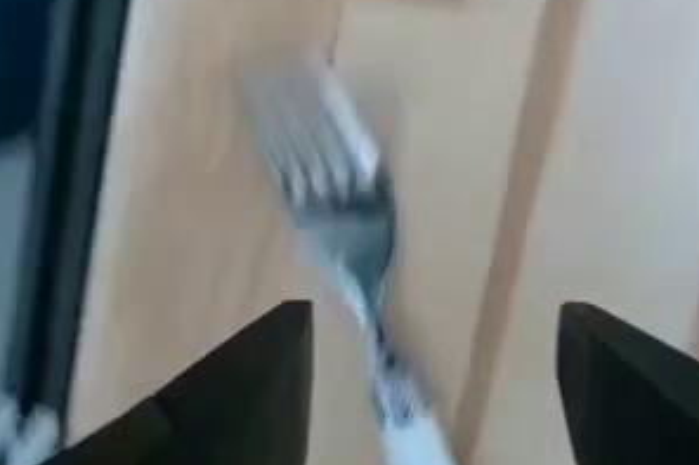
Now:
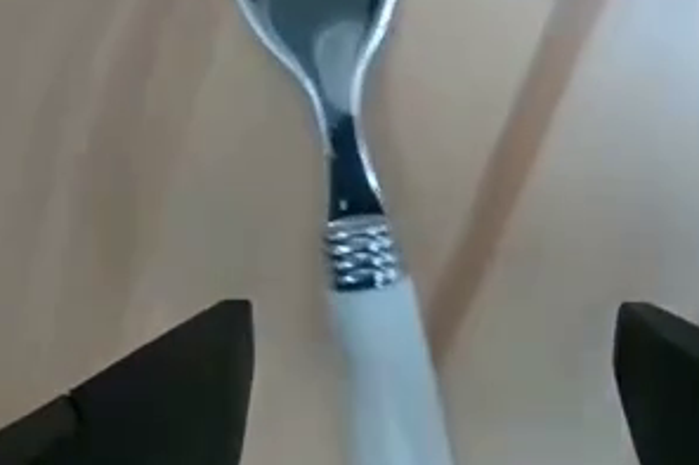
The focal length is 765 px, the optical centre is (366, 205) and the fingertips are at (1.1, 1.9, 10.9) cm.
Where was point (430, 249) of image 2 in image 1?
[446, 396]
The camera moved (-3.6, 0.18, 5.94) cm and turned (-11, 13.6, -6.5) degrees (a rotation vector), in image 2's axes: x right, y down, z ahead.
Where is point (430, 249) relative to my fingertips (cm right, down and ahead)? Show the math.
In image 1: (446, 396)
Lens distortion: small
Corrected for the turn = (446, 396) rotated by (11, -13.6, 6.5) degrees = (250, 243)
Parallax in x = 250 − 430 = -180 px
Pixels from centre = 250 − 366 = -116 px
Depth = (focal length × move right − pixels from centre × move ahead) ÷ parallax = (765 × (-3.6) − (-116) × 5.94) ÷ (-180) = (-2754 − (-689.04)) ÷ (-180) = -2064.96 ÷ (-180) = 11.5 cm
Right of the camera = (x − centre x) × depth ÷ focal length = (430 − 366) × 11.5 ÷ 765 = 1.0 cm
Down from the camera = (y − centre y) × depth ÷ focal length = (249 − 205) × 11.5 ÷ 765 = 0.7 cm
Offset = (right, down, depth) − fingertips = (1.0, 0.7, 11.5) − (1.1, 1.9, 10.9) = (-0.1, -1.2, 0.6) cm
Between the fingers? maybe
